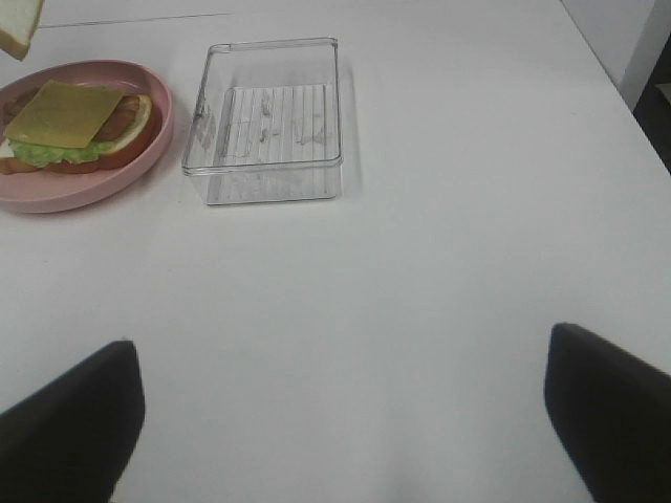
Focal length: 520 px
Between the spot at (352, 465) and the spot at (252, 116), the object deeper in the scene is the spot at (252, 116).
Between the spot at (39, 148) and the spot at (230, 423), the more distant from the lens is the spot at (39, 148).
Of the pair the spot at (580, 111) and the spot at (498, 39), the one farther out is the spot at (498, 39).
